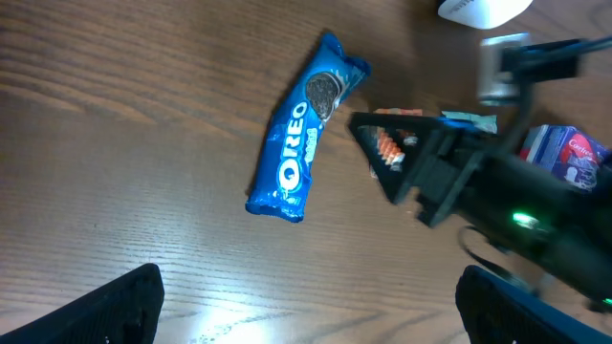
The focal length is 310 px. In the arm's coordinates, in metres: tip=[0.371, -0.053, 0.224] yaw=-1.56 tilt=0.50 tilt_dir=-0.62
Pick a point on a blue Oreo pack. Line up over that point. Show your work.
Blue Oreo pack: pixel (337, 72)
Going straight down, the gripper lands at: (236, 192)
Offset right in the picture: about 0.092 m
Offset up in the picture: about 0.121 m
Picture right, in the arm's axes = (cos(yaw), sin(yaw)) = (cos(-1.56), sin(-1.56)) = (0.011, -1.000)
Picture up, in the arm's axes = (-sin(yaw), cos(yaw)) = (1.000, 0.011)
Move = offset right * picture right + offset up * picture up = 0.092 * (0.011, -1.000) + 0.121 * (1.000, 0.011) = (0.122, -0.091) m
New position = tip + move = (0.371, -0.053) + (0.122, -0.091) = (0.493, -0.144) m
Distance to move = sqrt(0.122^2 + (-0.091)^2) = 0.152 m
Lined up before the move (within 0.02 m)? 0.152 >= 0.02, so no
